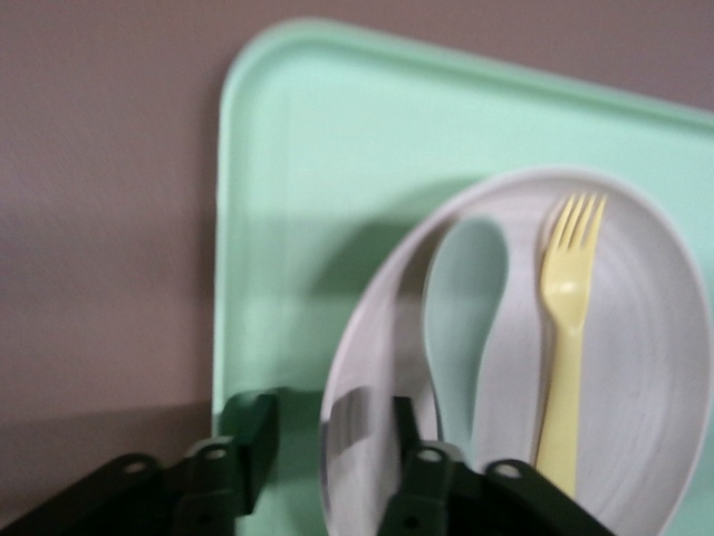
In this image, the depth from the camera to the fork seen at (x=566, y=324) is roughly 19.3 centimetres.
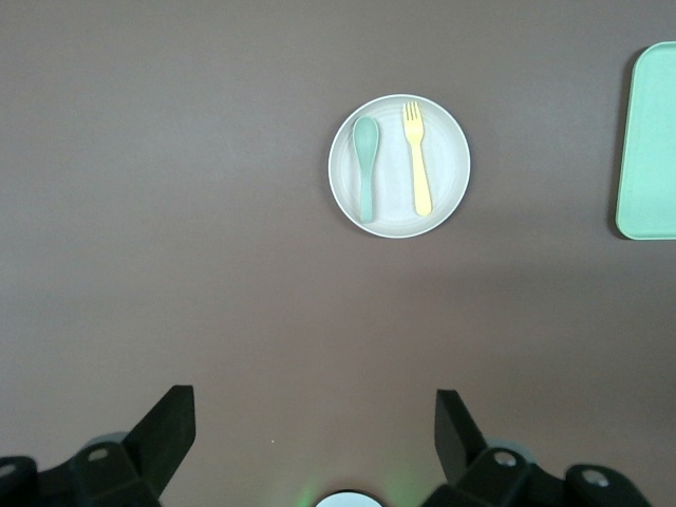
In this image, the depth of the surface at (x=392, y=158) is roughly 59.6 centimetres.
